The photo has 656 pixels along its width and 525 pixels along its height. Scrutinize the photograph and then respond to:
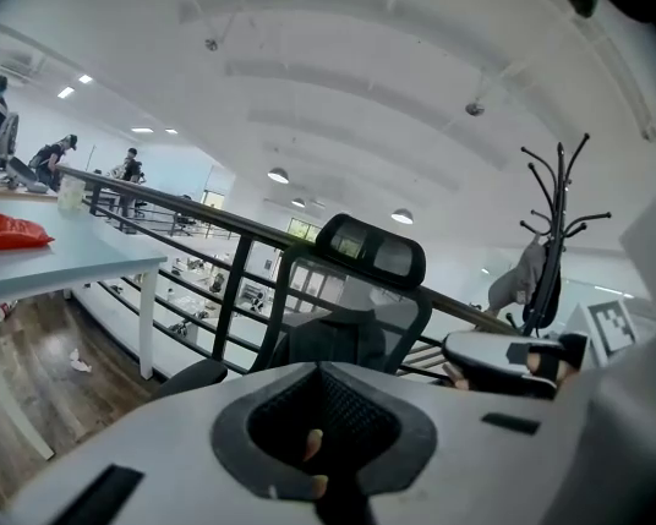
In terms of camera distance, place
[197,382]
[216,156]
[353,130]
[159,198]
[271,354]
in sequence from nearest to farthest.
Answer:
[197,382], [271,354], [159,198], [353,130], [216,156]

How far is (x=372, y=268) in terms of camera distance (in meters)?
0.60

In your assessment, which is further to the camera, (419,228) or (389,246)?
(419,228)

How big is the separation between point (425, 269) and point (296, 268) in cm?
41.3

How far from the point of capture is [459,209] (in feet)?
13.17

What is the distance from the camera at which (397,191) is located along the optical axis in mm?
4492

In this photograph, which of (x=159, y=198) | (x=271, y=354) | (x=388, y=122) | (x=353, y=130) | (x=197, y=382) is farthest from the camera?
(x=353, y=130)

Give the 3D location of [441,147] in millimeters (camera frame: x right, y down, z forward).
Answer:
(2164, -2183, 2940)

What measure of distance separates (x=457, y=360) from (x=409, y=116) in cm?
378.5

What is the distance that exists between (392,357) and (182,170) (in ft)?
20.57

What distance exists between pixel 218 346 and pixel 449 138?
4.24 metres

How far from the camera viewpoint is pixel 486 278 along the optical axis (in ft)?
11.53

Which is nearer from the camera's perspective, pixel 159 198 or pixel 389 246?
pixel 389 246

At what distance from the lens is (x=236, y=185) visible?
4853 mm

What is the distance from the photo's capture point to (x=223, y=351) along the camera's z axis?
2.690 feet

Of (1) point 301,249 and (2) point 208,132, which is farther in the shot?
(2) point 208,132

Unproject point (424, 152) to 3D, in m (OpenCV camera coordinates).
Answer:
(1.960, -2.228, 3.256)

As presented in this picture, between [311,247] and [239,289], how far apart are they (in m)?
0.44

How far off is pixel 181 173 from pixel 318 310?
19.662 feet

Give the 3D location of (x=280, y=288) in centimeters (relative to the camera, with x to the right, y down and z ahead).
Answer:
(-15.4, 8.4, 58.7)

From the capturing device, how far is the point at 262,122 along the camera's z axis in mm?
3400

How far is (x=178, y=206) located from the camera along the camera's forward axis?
2.475 feet

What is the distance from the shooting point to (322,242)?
1.911 feet
